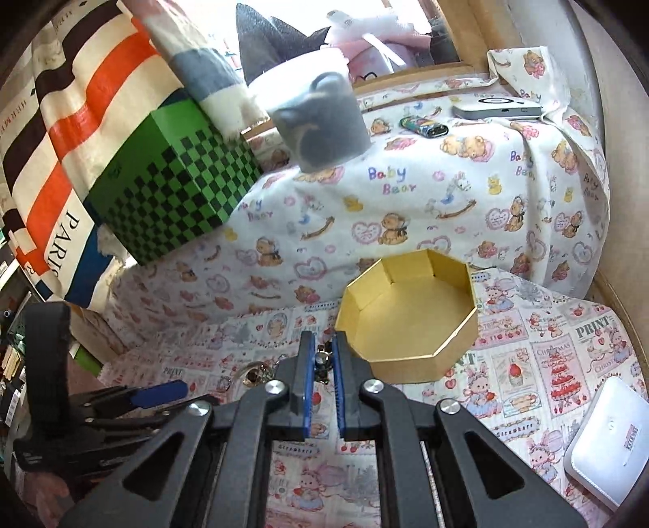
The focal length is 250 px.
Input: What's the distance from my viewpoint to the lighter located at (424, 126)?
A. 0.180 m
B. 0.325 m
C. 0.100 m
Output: A. 0.180 m
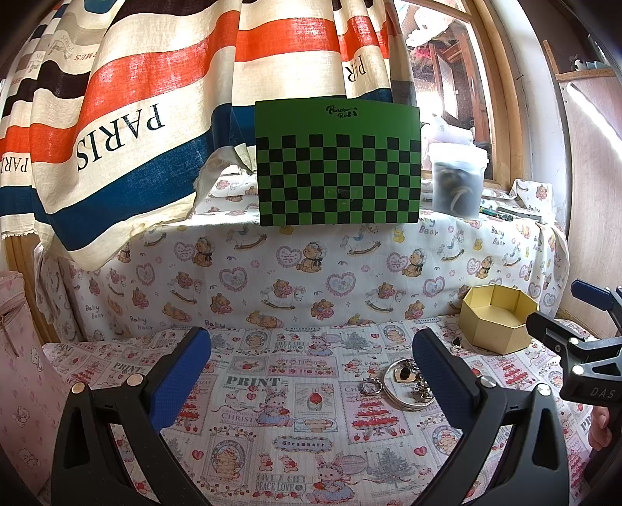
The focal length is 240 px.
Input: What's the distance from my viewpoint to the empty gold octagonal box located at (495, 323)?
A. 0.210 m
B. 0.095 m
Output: A. 0.210 m
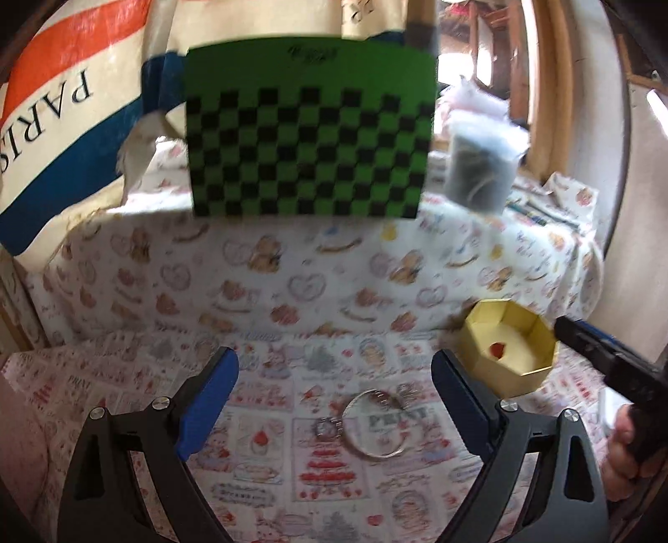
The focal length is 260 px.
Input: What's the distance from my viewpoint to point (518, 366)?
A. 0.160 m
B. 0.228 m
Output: B. 0.228 m
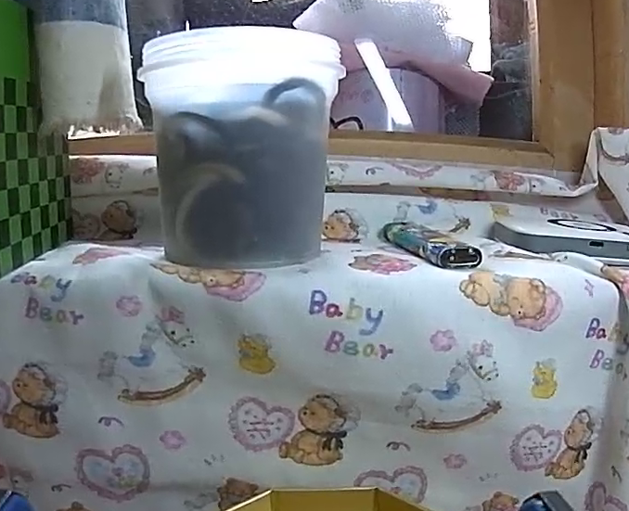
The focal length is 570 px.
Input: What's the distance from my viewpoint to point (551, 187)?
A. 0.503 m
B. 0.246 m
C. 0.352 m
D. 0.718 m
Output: C. 0.352 m
